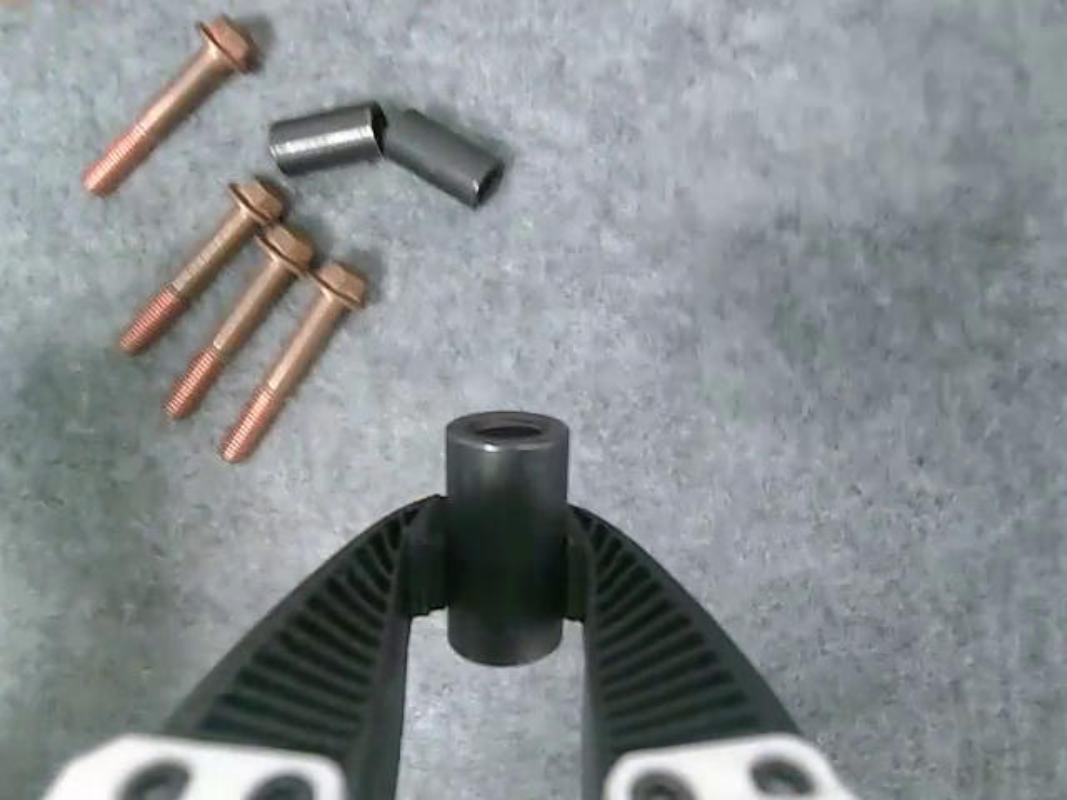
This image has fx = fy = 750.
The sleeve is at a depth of 4 in.
